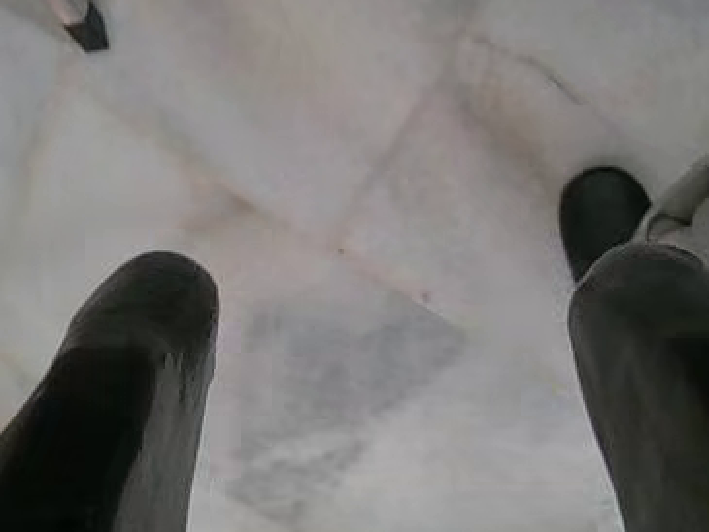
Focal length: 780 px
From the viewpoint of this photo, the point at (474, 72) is 58.5cm away.
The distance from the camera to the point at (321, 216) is 62.9cm.
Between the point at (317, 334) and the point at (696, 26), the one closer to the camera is the point at (696, 26).
